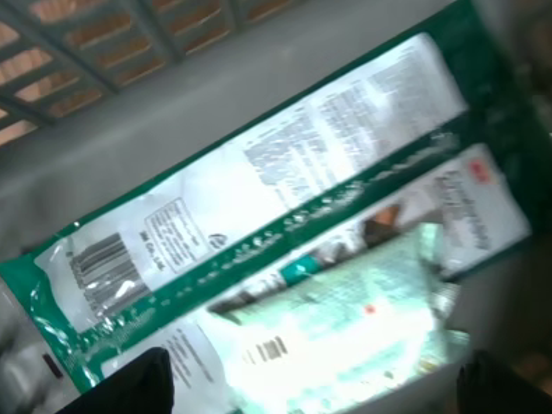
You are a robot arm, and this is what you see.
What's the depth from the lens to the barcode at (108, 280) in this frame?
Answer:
24.0 centimeters
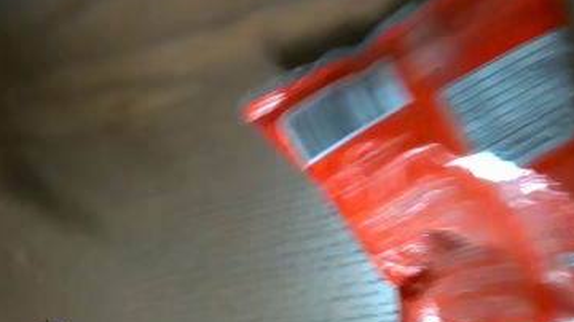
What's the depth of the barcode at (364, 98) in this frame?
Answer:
16.8 centimeters
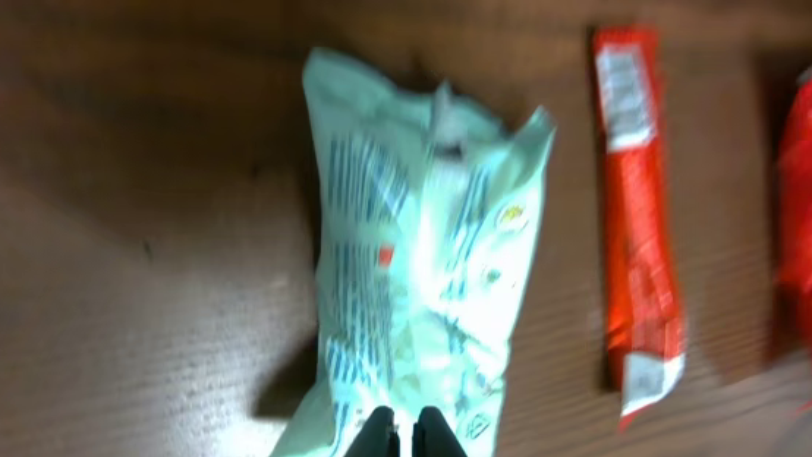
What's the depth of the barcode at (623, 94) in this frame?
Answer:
16.8 centimeters
